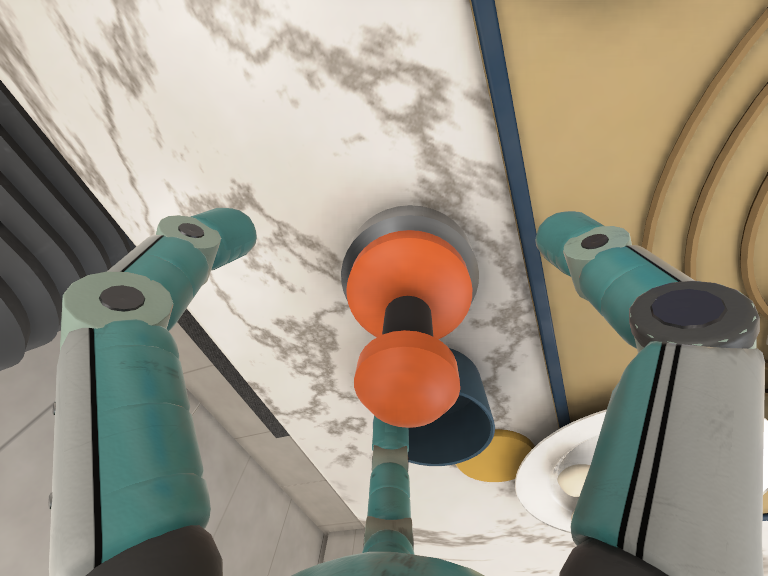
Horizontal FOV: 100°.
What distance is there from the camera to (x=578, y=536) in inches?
1.92

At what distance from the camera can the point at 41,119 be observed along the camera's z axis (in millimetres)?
197

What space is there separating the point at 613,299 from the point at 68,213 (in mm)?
523

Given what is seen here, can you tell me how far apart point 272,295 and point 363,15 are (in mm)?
185

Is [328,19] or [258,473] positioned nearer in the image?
[328,19]

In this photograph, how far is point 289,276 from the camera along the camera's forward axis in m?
0.24

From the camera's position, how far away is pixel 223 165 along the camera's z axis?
20.3 centimetres

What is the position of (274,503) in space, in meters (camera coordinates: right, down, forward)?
(-0.589, 1.160, 1.726)

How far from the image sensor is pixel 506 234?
0.692 feet

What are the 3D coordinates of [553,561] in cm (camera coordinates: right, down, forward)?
(22.9, 36.9, 43.3)

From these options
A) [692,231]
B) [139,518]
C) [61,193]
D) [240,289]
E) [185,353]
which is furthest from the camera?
[185,353]

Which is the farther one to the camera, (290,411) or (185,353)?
(185,353)

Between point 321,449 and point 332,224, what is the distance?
0.836ft

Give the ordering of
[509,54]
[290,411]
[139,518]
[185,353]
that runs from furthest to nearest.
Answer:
[185,353] → [290,411] → [509,54] → [139,518]

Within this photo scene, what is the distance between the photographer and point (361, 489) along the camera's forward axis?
1.247ft

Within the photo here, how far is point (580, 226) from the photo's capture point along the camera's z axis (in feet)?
0.32

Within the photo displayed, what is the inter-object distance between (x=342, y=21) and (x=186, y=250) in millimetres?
149

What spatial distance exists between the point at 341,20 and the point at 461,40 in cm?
6.1

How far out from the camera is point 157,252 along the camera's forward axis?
0.08 metres

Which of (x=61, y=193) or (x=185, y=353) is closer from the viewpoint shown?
(x=61, y=193)

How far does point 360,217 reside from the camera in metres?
0.21

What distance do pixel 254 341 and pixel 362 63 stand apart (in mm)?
220

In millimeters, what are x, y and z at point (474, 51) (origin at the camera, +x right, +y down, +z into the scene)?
(46, -121, 164)
